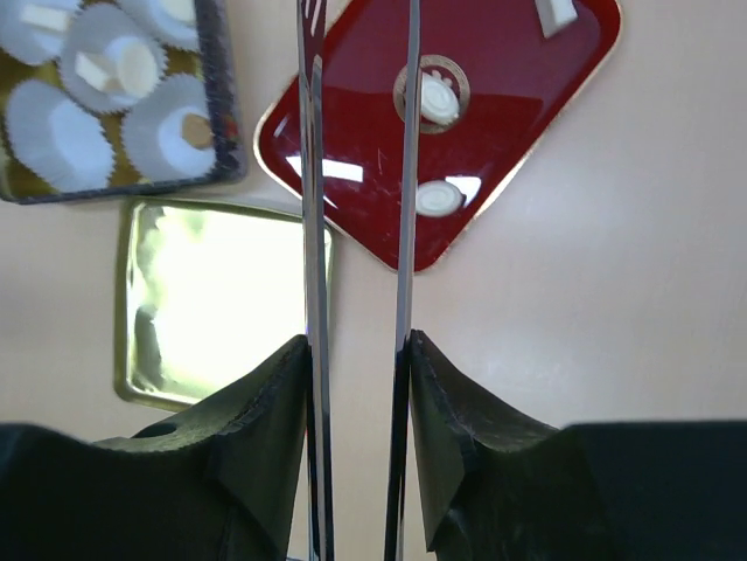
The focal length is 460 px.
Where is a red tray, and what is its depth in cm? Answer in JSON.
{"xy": [515, 76], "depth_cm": 32.5}
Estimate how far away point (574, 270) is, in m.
0.345
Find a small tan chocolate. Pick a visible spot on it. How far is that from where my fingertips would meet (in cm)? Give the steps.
Where the fingertips would meet: pixel (359, 343), depth ≈ 14.9 cm
Small tan chocolate: pixel (195, 127), depth ≈ 34.0 cm
Ahead = object depth - fingertip depth = 34.0 - 14.9 = 19.1 cm
Right of the fingertips ≈ -12.8 cm
Down from the fingertips ≈ -13.5 cm
Distance = √(ahead² + right² + down²) = √(19.1² + (-12.8)² + (-13.5)²) = 26.7 cm
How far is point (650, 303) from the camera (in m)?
0.342
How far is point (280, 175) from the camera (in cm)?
35.3
